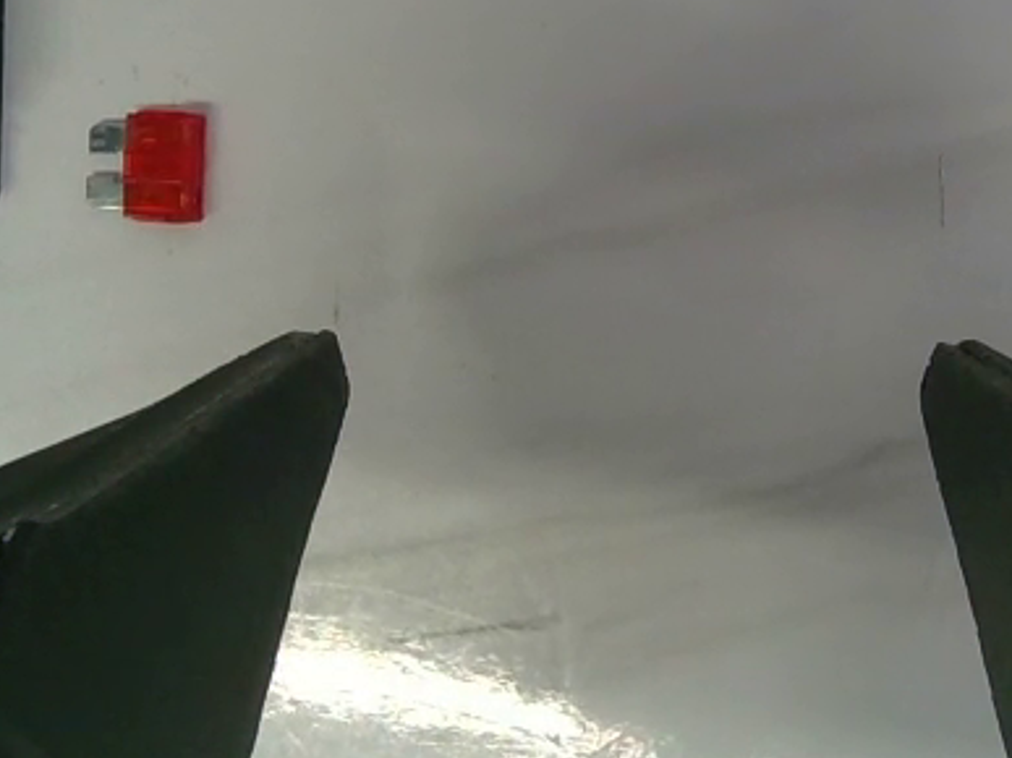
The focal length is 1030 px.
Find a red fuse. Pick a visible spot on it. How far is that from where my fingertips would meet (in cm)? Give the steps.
Where the fingertips would meet: pixel (614, 361), depth ≈ 14.9 cm
Red fuse: pixel (160, 139), depth ≈ 17.1 cm
Forward = object depth - fingertip depth = 17.1 - 14.9 = 2.2 cm
Right of the fingertips ≈ -7.7 cm
Down from the fingertips ≈ -3.4 cm
Distance = √(forward² + right² + down²) = √(2.2² + (-7.7)² + (-3.4)²) = 8.7 cm
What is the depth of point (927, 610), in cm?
18.9
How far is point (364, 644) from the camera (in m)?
0.180
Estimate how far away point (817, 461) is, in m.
0.186
